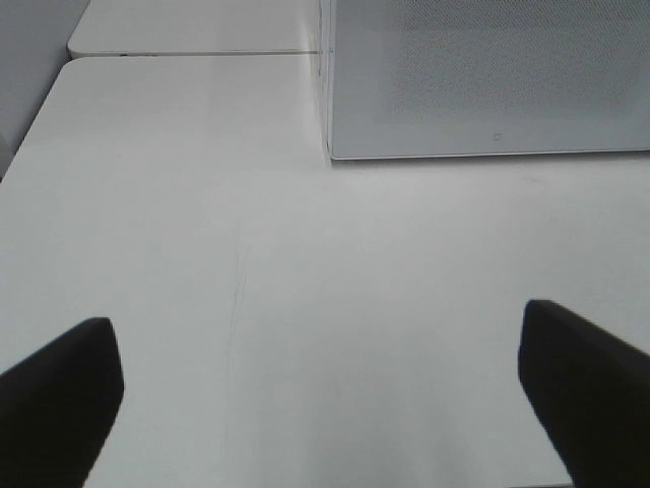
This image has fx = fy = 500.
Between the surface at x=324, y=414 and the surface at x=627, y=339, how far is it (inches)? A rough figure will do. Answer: I'd say 10 inches.
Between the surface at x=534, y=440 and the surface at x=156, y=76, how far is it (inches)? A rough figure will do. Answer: I'd say 23 inches.
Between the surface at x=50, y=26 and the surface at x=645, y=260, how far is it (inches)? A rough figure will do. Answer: I'd say 29 inches.
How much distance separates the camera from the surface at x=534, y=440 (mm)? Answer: It's about 361 millimeters away.
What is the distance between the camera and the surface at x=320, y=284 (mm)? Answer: About 447 millimeters.
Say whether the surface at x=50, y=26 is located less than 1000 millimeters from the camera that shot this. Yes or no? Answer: Yes.
